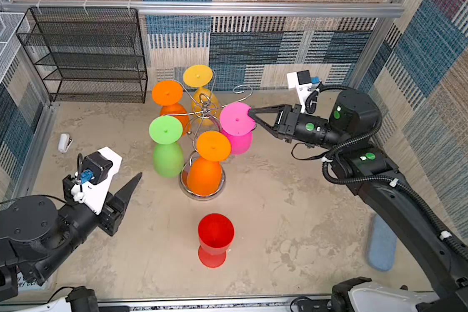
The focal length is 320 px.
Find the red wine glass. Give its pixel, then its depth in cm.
(216, 234), 79.6 cm
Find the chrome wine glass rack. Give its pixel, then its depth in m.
(204, 197), 0.964 m
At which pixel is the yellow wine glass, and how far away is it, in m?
(206, 107), 0.741 m
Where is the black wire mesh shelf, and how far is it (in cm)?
(82, 54), 112.6 cm
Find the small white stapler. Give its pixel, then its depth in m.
(65, 141), 1.053 m
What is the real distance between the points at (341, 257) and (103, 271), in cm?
63.3
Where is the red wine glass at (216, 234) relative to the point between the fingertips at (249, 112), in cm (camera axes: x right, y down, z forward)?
-6.1, 30.3, 11.8
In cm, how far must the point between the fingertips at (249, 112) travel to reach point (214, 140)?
9.7
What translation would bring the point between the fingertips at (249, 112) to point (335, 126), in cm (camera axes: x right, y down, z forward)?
13.7, 2.9, -10.1
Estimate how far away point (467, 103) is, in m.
0.747
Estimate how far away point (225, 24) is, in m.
1.054
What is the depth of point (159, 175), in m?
0.819
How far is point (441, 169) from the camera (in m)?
0.835
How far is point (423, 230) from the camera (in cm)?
45.3
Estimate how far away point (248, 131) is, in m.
0.677
